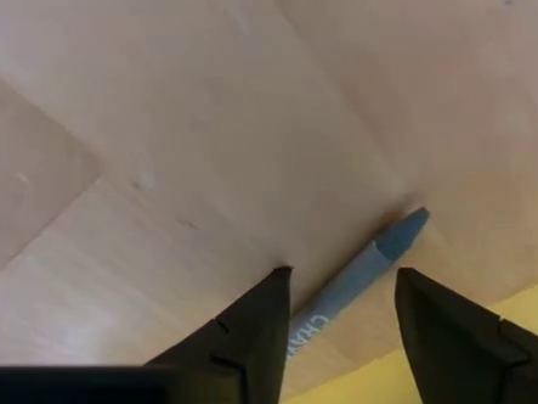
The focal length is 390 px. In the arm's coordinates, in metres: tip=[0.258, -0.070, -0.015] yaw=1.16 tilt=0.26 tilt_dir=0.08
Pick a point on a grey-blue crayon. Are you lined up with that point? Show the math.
Grey-blue crayon: at (368, 262)
Going straight down, the gripper lands at: (342, 284)
Error right in the image ≈ 0.005 m
Error up in the image ≈ 0.011 m
Image right, in the arm's axes = (cos(yaw), sin(yaw)) = (cos(1.16), sin(1.16)) = (0.399, 0.917)
Image up, in the arm's axes = (-sin(yaw), cos(yaw)) = (-0.917, 0.399)
Move = error right × image right + error up × image up = 0.005 × (0.399, 0.917) + 0.011 × (-0.917, 0.399) = (-0.008, 0.009) m
Goal = tip + move = (0.258, -0.070) + (-0.008, 0.009) = (0.250, -0.061) m
Distance to move = √((-0.008)² + 0.009²) = 0.012 m
Lined up (within 0.02 m)? 0.012 < 0.02, so yes
